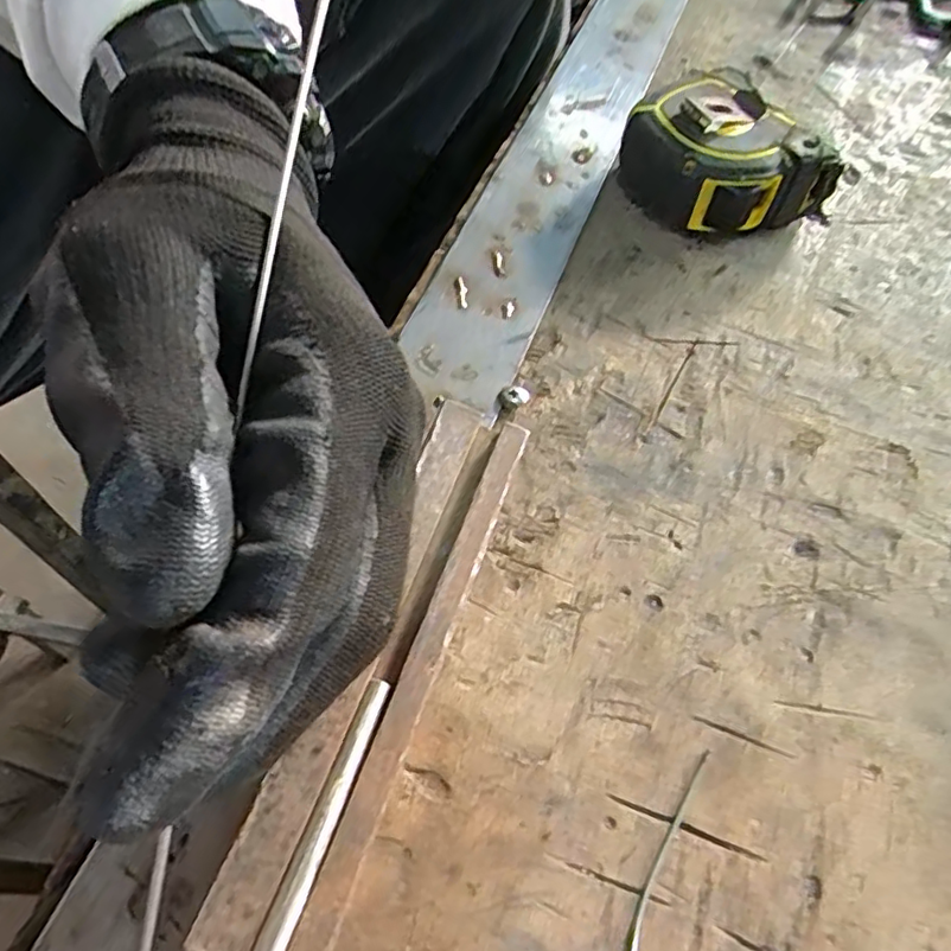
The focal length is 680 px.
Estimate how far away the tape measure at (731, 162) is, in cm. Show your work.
Edges: (618, 165), (845, 165)
Actual span ≈ 9.7 cm
Apparent span = 845 - 618 = 227 px
Depth = focal length * actual span / apparent span = 680 * 9.7 / 227 = 29.1 cm
